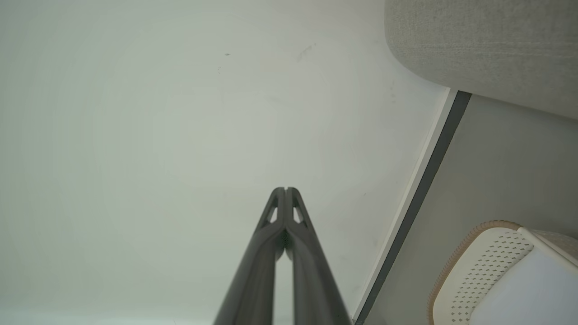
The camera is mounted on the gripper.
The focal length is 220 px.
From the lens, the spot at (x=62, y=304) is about 816 mm away.
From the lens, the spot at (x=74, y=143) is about 524 mm away.
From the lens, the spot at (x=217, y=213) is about 663 mm away.
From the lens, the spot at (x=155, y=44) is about 442 mm away.
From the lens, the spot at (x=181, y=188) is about 614 mm away.
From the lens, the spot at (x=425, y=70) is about 301 mm away.
